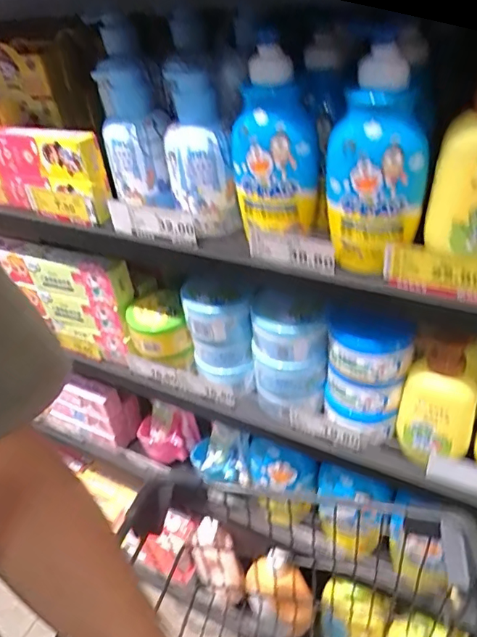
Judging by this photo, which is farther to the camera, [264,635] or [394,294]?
[264,635]

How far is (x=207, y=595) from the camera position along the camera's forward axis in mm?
1063

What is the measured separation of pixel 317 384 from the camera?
61.1 cm

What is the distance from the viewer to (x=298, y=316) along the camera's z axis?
545 millimetres

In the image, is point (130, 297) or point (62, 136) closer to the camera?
point (62, 136)

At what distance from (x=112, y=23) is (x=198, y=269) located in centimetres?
27.9

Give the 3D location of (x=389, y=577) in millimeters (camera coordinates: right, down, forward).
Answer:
(226, 386, 742)

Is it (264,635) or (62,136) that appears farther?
(264,635)

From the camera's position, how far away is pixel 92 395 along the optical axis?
0.891 m

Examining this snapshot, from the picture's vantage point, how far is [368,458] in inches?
23.43

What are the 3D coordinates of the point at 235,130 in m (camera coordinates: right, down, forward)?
(-0.002, -0.172, 0.457)

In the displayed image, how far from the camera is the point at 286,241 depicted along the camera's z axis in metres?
0.477

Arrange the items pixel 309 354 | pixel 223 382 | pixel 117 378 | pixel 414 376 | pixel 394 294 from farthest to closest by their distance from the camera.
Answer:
pixel 117 378
pixel 223 382
pixel 309 354
pixel 414 376
pixel 394 294

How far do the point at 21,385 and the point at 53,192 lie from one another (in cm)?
38.6

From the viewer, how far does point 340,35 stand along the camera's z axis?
0.386 m

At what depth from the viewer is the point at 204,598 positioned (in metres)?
1.066

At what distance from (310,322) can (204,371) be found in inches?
7.78

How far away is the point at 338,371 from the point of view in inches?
21.86

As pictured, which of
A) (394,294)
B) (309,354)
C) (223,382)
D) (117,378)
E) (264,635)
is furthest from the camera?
(264,635)

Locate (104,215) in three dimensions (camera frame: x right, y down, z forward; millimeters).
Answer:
(-157, -120, 579)

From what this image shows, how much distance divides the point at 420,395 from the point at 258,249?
22.8 cm

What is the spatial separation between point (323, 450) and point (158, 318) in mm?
277

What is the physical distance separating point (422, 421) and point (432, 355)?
76mm
